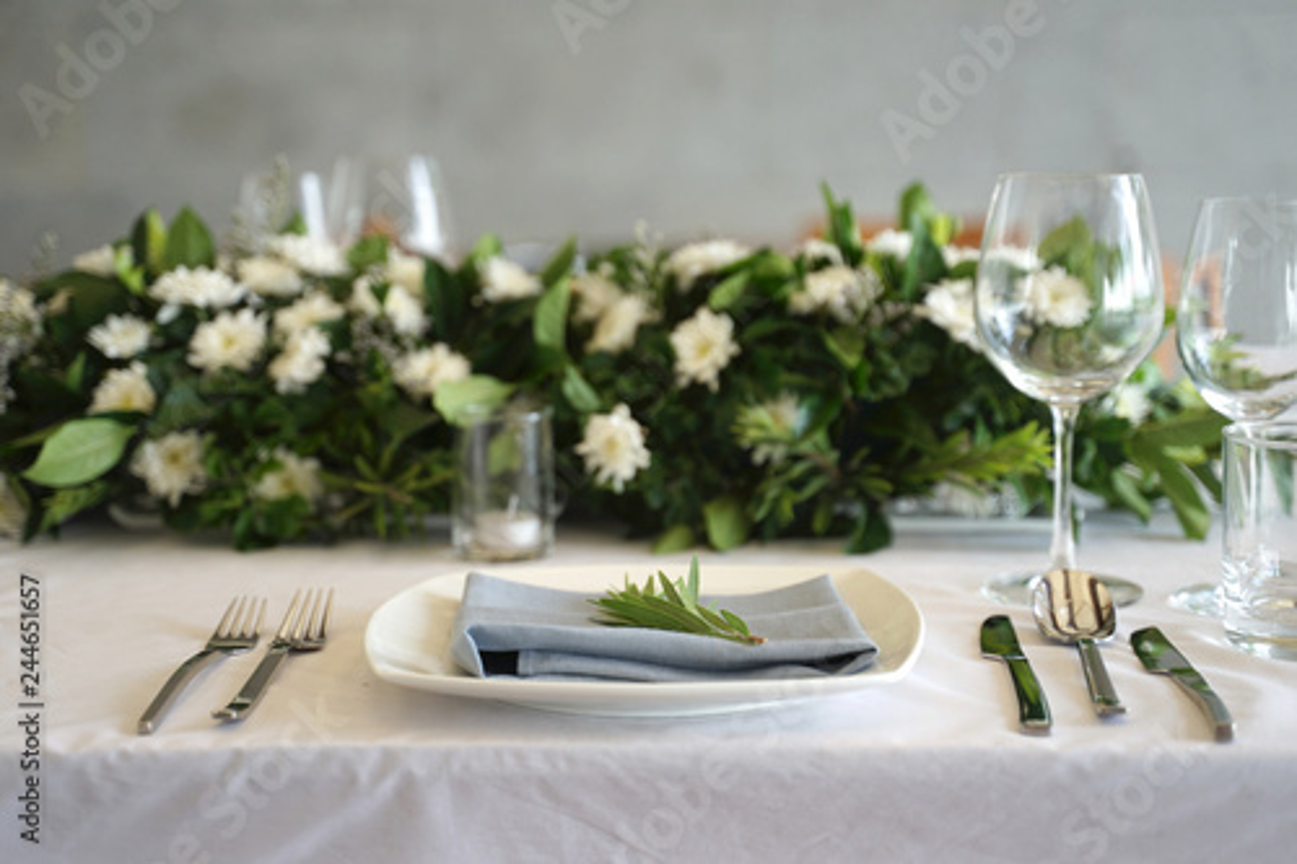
From where this photo was taken, how far away is the glass tumbler seen at x=504, y=483?
=> 1187 mm.
Checking: how far is the wine glass seen at x=1064, y=315 from the white dinner plate seen at x=434, y=670?
=> 373 mm.
Camera-to-white dinner plate seen at x=434, y=670 range?
=> 876 mm.
Report the depth value at the wine glass seen at x=1064, y=315.
=> 968 mm.
Quick sanity check: the gray folded napkin more than 1400 mm out from the camera?
=> No.
i need the depth for the spot at pixel x=940, y=330
=> 1207 mm.
Which object, the spot at pixel x=1018, y=247 or the spot at pixel x=683, y=520, has more distance to the camera?
=> The spot at pixel x=683, y=520.
